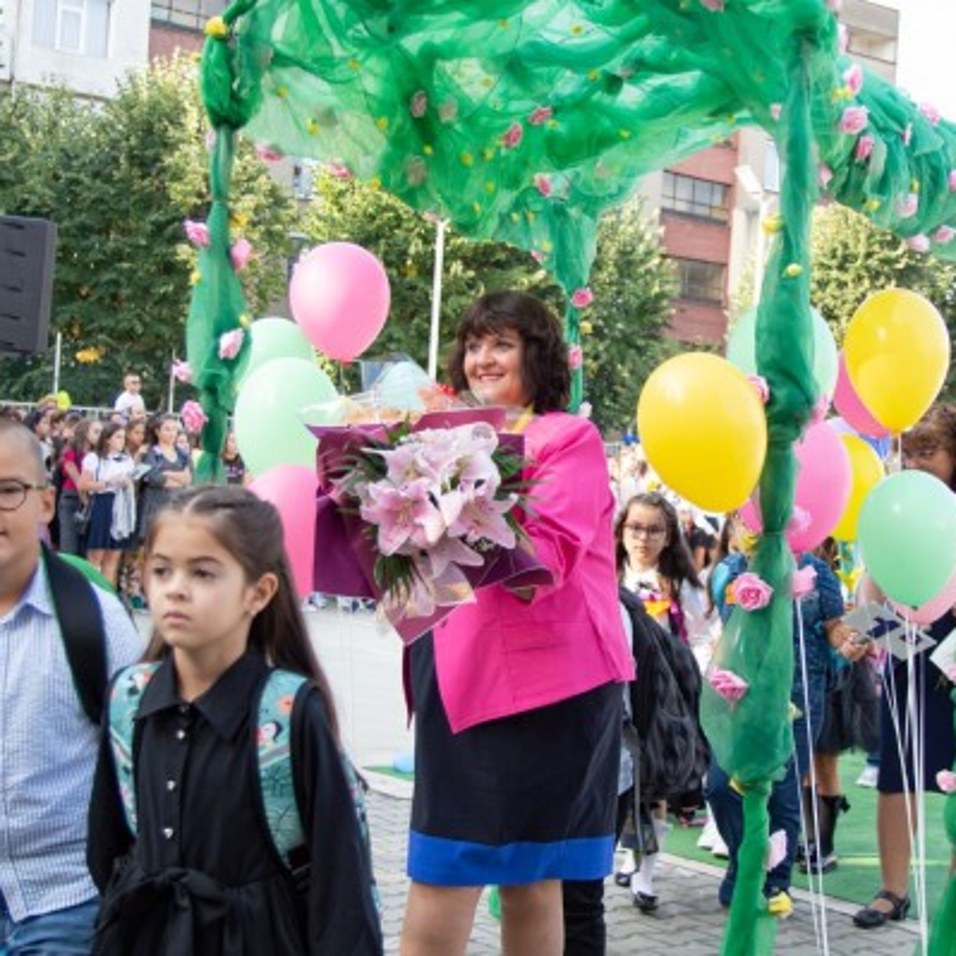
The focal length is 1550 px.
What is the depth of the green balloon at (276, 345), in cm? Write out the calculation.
Endpoints: (241, 373), (316, 352)
Actual size ≈ 26.9 cm
Size in the image = √((316 − 241)² + (373 − 352)²) = 78 px
Depth = focal length × actual size / size in the image = 1550 × 26.9 / 78 = 534.6 cm
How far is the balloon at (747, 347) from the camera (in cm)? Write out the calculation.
Endpoints: (725, 353), (837, 353)
Actual size ≈ 34.6 cm
Size in the image = 837 − 725 = 112 px
Depth = focal length × actual size / size in the image = 1550 × 34.6 / 112 = 478.8 cm
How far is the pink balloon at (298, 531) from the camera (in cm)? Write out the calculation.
Endpoints: (252, 477), (309, 596)
Actual size ≈ 33.9 cm
Size in the image = √((309 − 252)² + (596 − 477)²) = 132 px
Depth = focal length × actual size / size in the image = 1550 × 33.9 / 132 = 398.1 cm
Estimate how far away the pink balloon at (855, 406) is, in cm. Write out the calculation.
Endpoints: (838, 355), (887, 436)
Actual size ≈ 34.9 cm
Size in the image = √((887 − 838)² + (436 − 355)²) = 95 px
Depth = focal length × actual size / size in the image = 1550 × 34.9 / 95 = 569.4 cm
